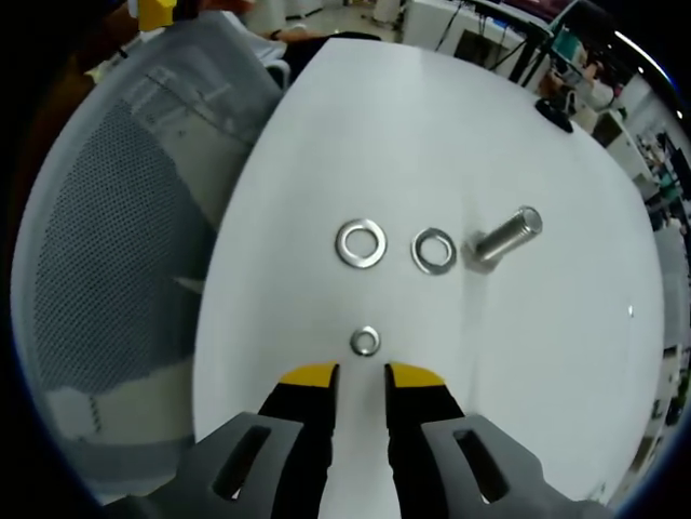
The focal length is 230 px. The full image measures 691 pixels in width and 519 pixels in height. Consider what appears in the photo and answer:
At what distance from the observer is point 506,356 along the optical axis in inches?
5.40

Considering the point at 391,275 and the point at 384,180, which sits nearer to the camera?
the point at 391,275

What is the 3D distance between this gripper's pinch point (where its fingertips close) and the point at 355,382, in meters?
0.01

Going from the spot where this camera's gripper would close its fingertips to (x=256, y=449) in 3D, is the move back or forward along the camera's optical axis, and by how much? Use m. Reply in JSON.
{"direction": "back", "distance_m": 0.080}

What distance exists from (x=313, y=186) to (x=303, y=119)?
0.300ft

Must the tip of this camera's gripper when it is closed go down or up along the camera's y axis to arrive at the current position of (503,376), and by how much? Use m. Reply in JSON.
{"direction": "down", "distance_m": 0.025}

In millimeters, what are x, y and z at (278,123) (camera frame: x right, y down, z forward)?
(-79, -143, 194)

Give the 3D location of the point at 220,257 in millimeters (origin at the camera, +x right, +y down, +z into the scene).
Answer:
(-101, -4, 152)

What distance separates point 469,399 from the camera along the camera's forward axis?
0.419 ft

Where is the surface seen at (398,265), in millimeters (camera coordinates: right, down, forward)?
(30, 1, 155)

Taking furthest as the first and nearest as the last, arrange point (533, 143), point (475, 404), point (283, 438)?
point (533, 143), point (475, 404), point (283, 438)

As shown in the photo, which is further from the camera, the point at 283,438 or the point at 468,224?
the point at 468,224

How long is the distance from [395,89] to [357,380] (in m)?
0.31

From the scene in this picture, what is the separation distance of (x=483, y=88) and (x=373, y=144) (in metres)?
0.28

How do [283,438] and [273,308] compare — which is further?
[273,308]

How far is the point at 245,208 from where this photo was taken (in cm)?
16.4

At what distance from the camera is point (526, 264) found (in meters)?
0.16

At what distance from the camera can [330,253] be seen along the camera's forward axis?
156 millimetres

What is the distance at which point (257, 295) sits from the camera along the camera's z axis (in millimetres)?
145

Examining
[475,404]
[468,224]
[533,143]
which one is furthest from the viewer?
[533,143]

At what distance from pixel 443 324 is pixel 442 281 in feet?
0.10

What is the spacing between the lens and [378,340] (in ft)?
0.46

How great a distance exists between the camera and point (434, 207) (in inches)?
6.70

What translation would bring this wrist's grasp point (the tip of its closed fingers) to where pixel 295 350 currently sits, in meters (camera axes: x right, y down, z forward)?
(-0.042, -0.006, 0.010)

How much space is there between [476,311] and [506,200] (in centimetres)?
11.5

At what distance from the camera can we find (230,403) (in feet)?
0.40

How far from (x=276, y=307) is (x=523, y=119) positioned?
1.374 feet
